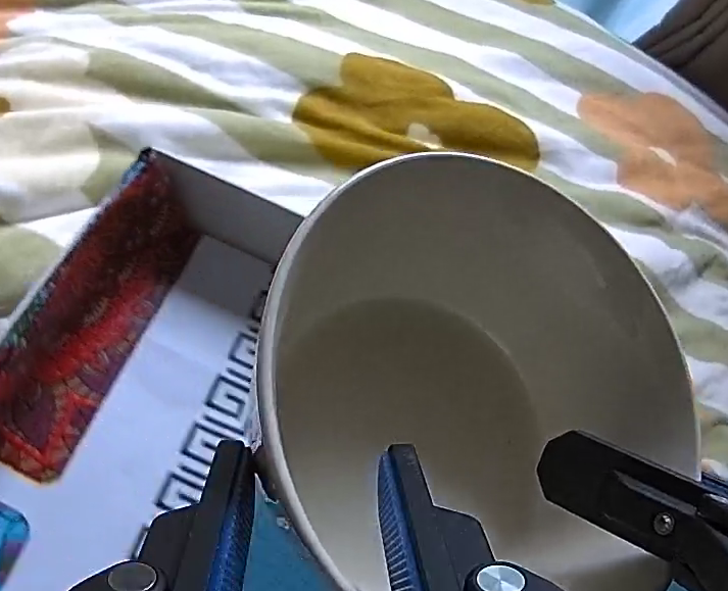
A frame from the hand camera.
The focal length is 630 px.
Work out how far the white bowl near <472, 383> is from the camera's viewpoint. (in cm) Somewhere near 16cm.
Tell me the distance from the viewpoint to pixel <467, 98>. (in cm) 71cm, roughly.
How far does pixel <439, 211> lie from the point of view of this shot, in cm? 15cm.
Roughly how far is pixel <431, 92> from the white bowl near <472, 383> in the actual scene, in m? About 0.59m apart.
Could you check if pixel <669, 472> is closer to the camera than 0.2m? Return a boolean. True
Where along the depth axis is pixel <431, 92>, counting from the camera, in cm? It's roughly 69cm from the lens.
